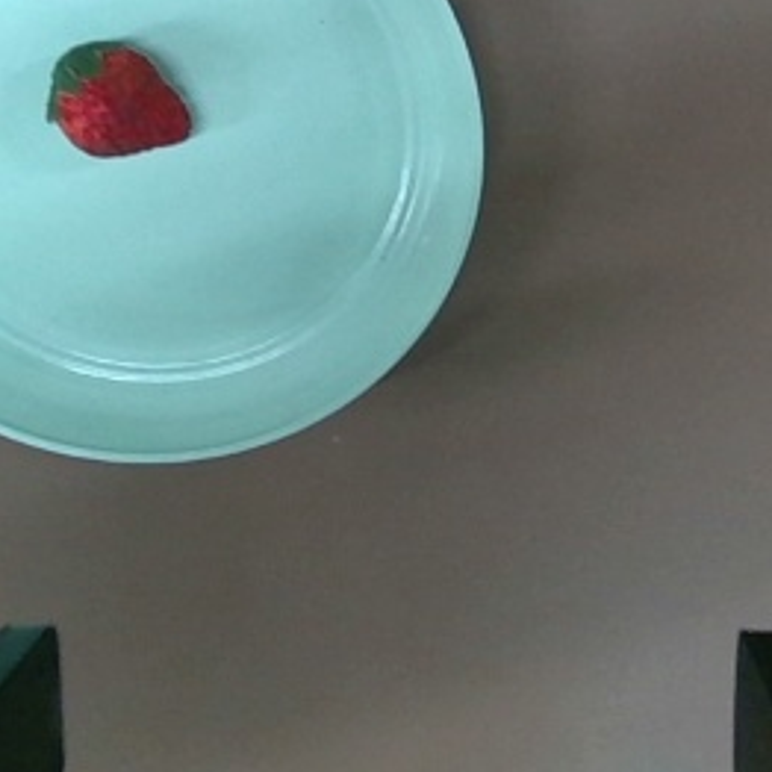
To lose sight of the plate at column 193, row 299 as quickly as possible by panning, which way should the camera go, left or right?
Right
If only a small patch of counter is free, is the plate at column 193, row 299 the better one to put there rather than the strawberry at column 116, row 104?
No
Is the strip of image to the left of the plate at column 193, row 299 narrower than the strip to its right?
Yes
